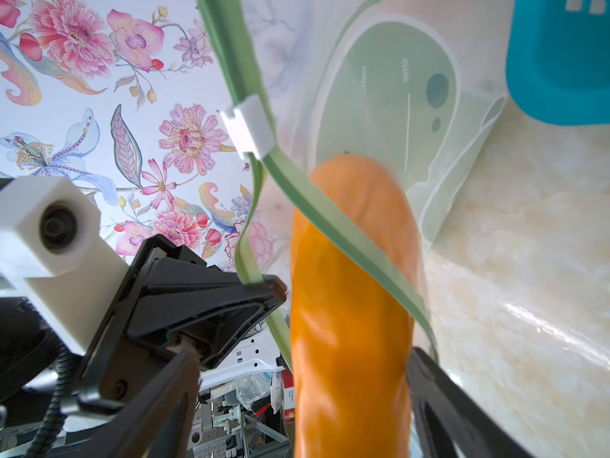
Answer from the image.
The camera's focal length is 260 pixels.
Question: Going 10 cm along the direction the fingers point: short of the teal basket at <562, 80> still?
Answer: No

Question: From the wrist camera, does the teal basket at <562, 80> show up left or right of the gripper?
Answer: It's right for the teal basket at <562, 80>.

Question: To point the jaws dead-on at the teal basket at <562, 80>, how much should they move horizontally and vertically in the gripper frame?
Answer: The gripper should go 11.5 cm right and 8.9 cm up.

